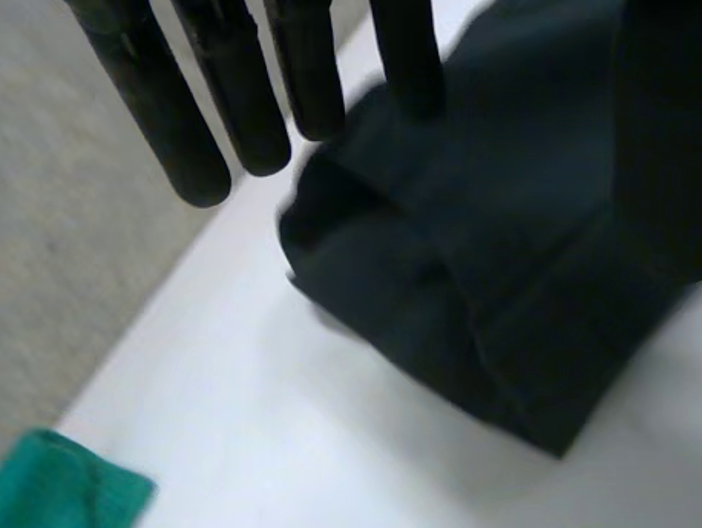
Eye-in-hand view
Need depth of the surface at [298, 502] from the camera. Round it.
Answer: 24 cm
What's the distance to the surface at [118, 165] from the camera position? Round it.
Answer: 58 cm
Would you say the surface at [180, 284] lies more than 40 cm from where the camera is? True or false?
Answer: True
What's the z-distance of the surface at [403, 525] from the camera? Round it.
Answer: 20 cm
ok so the surface at [411, 470] and the surface at [17, 171], which one is further away from the camera in this shot
Answer: The surface at [17, 171]
